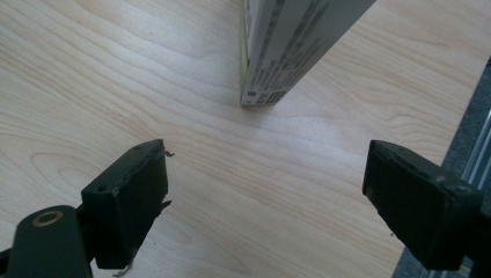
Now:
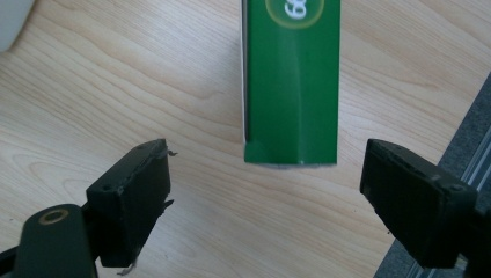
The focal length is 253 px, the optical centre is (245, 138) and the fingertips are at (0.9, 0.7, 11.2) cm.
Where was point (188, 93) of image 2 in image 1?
[180, 52]
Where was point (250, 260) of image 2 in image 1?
[255, 244]
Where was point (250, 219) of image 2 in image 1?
[254, 195]
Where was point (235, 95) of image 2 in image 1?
[233, 55]
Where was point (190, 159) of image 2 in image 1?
[182, 126]
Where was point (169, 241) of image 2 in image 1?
[158, 225]
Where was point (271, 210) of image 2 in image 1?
[278, 184]
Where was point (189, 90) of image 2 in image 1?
[181, 50]
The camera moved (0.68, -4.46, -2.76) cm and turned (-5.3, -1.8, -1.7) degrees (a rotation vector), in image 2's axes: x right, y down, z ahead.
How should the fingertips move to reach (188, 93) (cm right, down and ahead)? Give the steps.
Same point in image 1: (180, 52)
Lens distortion: small
Corrected for the turn = (180, 52) rotated by (5.3, 1.8, 1.7) degrees = (189, 24)
Disparity in y = 24 − 93 = -69 px
Pixels from centre = 24 − 138 = -114 px
Depth = (focal length × move down − pixels from centre × move ahead) ÷ disparity = (253 × (-4.46) − (-114) × (-2.76)) ÷ (-69) = (-1128.38 − 314.64) ÷ (-69) = -1443.02 ÷ (-69) = 20.9 cm
Right of the camera = (x − centre x) × depth ÷ focal length = (188 − 245) × 20.9 ÷ 253 = -4.7 cm
Down from the camera = (y − centre y) × depth ÷ focal length = (93 − 138) × 20.9 ÷ 253 = -3.7 cm
From the fingertips = (right, down, depth) − fingertips = (-4.7, -3.7, 20.9) − (0.9, 0.7, 11.2) = (-5.6, -4.4, 9.7) cm
Would the fingertips close on that exact spot? no
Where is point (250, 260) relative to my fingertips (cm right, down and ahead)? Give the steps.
Same point in image 1: (255, 244)
Lens distortion: small
Corrected for the turn = (255, 244) rotated by (5.3, 1.8, 1.7) degrees = (260, 218)
Disparity in y = 218 − 260 = -42 px
Pixels from centre = 218 − 138 = 80 px
Depth = (focal length × move down − pixels from centre × move ahead) ÷ disparity = (253 × (-4.46) − 80 × (-2.76)) ÷ (-42) = (-1128.38 − (-220.8)) ÷ (-42) = -907.58 ÷ (-42) = 21.6 cm
Right of the camera = (x − centre x) × depth ÷ focal length = (250 − 245) × 21.6 ÷ 253 = 0.4 cm
Down from the camera = (y − centre y) × depth ÷ focal length = (260 − 138) × 21.6 ÷ 253 = 10.4 cm
From the fingertips = (right, down, depth) − fingertips = (0.4, 10.4, 21.6) − (0.9, 0.7, 11.2) = (-0.5, 9.7, 10.4) cm
Would the fingertips close on that exact spot? no
